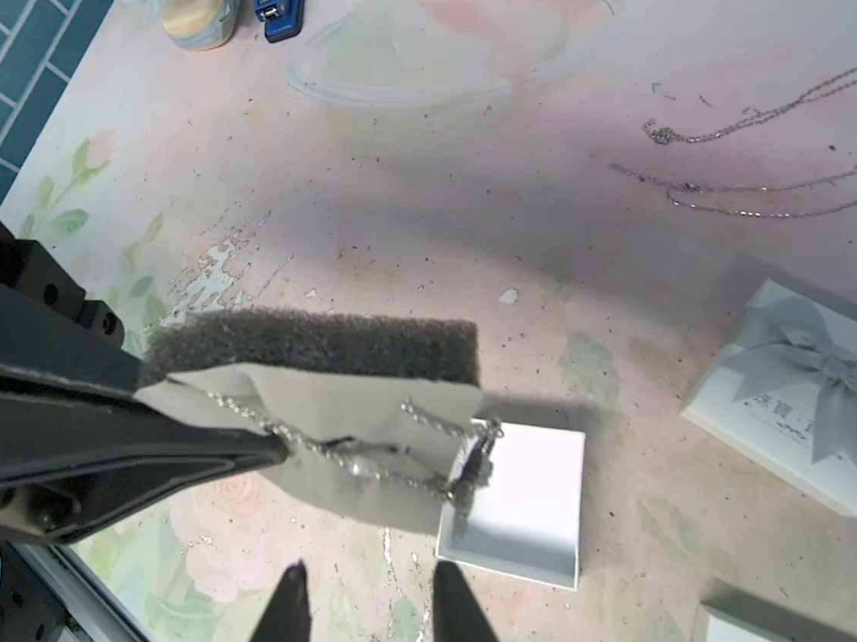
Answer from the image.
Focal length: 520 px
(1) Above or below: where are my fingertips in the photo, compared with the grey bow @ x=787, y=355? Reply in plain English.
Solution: In the photo, the fingertips are below the grey bow @ x=787, y=355.
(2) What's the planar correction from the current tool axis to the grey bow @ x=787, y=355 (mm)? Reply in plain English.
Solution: Move the gripper 200 millimetres right and 46 millimetres down.
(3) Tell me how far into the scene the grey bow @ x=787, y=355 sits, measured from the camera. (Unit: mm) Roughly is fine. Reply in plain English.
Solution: Its depth is about 242 millimetres.
